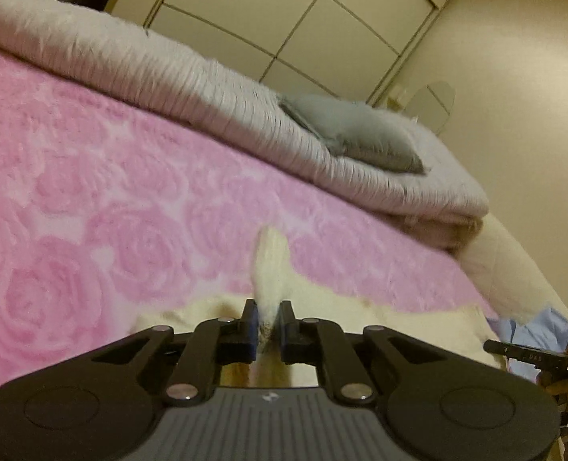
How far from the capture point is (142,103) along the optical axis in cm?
48.8

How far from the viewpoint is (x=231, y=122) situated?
566mm

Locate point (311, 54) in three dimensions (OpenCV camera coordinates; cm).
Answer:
(19.2, -116.0, 173.9)

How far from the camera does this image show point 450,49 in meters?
1.532

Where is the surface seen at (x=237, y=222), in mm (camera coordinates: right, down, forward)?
(-62, -11, 401)

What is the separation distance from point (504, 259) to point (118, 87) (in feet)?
4.478

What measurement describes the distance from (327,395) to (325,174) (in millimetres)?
669

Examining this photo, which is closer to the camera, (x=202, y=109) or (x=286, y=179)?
(x=202, y=109)

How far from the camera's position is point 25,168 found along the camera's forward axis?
22.8 centimetres

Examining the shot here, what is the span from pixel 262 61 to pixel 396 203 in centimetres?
140.9

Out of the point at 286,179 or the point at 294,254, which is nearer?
the point at 294,254

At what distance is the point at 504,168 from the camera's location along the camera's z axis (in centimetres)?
119.0

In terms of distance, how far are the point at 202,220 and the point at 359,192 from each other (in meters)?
0.512

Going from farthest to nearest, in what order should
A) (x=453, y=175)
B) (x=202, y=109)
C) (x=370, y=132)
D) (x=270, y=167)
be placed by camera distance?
(x=453, y=175), (x=370, y=132), (x=270, y=167), (x=202, y=109)

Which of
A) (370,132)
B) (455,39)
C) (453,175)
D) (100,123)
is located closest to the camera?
(100,123)

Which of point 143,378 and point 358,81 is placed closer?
point 143,378

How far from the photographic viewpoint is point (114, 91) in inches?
17.89

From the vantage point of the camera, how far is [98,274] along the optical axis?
0.211 m

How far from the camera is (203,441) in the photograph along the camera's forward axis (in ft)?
0.144

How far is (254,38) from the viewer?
5.222ft

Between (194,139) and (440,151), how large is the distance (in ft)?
3.255

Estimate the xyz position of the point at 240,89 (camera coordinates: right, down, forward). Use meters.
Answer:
(-0.105, -0.355, 0.690)

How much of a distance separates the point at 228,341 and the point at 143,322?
14.6 centimetres
